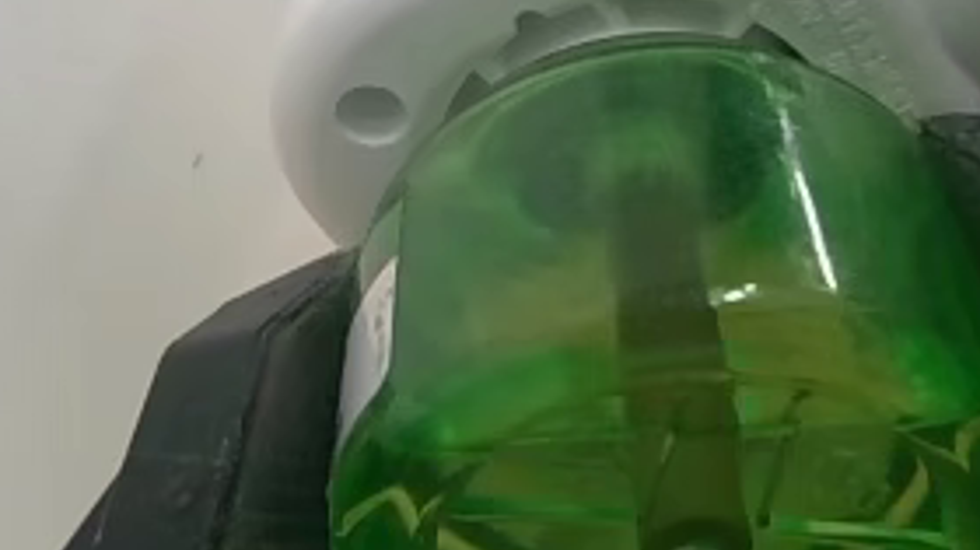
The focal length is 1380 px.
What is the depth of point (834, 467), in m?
0.079
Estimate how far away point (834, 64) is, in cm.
10.1
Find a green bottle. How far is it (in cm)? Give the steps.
Pixel: (694, 460)
Opposite edges: (333, 535), (977, 277)
Size in pixels = sqrt((977 - 333)^2 + (535 - 277)^2) = 694 px
Physical size ≈ 4.1 cm
Distance from the camera = focal length * physical size / size in pixels = 1380 * 4.1 / 694 = 8.2 cm
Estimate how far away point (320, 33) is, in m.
0.099
